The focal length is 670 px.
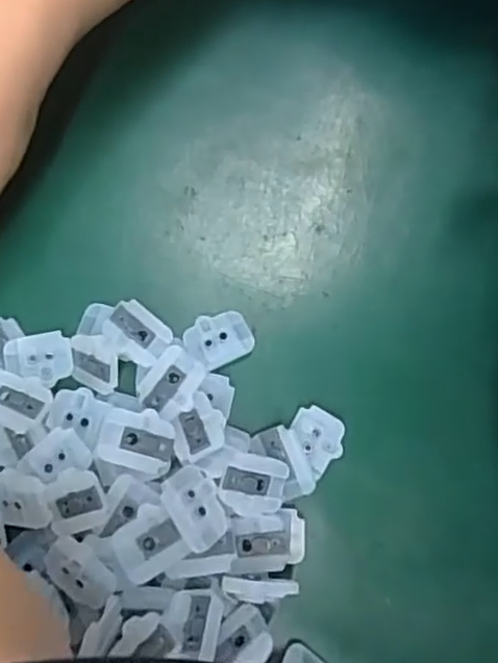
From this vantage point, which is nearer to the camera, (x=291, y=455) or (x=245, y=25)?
(x=291, y=455)

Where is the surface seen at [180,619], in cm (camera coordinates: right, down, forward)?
(-2.0, 7.8, 19.9)

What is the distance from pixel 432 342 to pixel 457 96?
0.094 m

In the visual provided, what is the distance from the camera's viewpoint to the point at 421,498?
23.5 cm

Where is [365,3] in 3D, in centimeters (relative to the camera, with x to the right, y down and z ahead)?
(4.5, -12.8, 25.2)

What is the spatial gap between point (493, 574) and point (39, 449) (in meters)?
0.146

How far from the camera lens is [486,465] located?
0.779ft

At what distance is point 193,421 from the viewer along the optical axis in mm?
210

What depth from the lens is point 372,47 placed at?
0.256 metres

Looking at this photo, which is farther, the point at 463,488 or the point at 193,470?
the point at 463,488

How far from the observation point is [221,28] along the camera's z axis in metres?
0.251

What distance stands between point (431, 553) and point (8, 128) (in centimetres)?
18.4

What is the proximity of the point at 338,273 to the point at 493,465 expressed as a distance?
0.264ft

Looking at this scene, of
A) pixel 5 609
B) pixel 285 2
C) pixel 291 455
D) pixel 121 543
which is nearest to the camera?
pixel 5 609

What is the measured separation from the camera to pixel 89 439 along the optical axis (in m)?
0.210

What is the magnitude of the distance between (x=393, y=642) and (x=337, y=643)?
1.7 cm

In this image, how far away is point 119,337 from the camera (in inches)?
8.44

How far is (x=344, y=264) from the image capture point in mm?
253

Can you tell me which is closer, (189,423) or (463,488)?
(189,423)

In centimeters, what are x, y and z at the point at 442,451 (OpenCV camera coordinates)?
(6.2, 3.7, 23.8)

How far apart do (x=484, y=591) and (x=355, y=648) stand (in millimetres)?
44

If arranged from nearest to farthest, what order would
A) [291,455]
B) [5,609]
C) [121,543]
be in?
[5,609], [121,543], [291,455]

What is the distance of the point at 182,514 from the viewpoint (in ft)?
0.648
